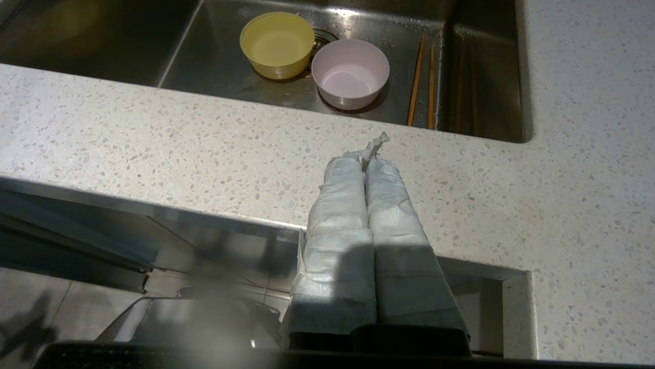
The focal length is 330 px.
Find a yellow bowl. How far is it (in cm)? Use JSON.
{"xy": [277, 43], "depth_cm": 55.7}
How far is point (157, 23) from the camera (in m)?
0.54
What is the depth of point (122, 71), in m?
0.48
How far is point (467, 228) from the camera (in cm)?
22.7
